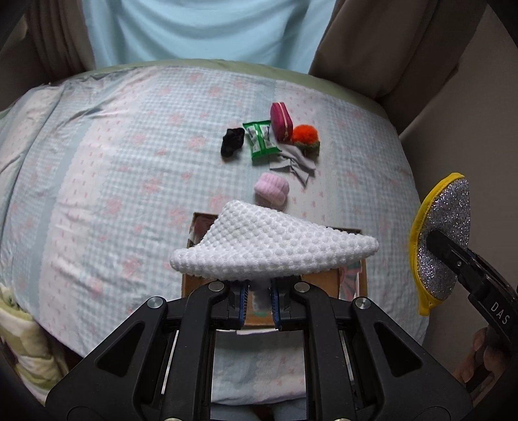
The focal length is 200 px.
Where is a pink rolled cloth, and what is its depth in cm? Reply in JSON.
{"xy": [271, 189], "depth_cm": 41.7}
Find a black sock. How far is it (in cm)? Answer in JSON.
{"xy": [232, 142], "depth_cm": 45.7}
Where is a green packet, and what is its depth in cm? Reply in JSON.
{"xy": [261, 139], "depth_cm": 47.1}
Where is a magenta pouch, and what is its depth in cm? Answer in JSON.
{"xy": [281, 121], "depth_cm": 47.8}
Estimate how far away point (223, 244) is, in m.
0.09
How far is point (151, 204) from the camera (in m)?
0.40
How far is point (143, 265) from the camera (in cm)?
34.6
